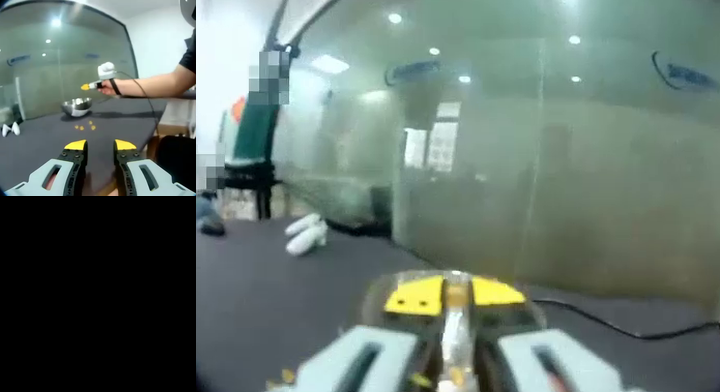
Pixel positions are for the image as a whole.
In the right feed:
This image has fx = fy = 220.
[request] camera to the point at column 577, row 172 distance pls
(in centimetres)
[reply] 40.7 centimetres.
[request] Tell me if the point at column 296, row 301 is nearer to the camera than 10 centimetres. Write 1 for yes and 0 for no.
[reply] 0
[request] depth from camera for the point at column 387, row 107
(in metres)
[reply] 0.672 metres.
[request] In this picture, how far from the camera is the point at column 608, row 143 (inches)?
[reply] 14.4 inches.
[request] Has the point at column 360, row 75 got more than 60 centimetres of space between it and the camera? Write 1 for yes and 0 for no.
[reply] 1
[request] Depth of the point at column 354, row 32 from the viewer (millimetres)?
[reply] 822 millimetres.
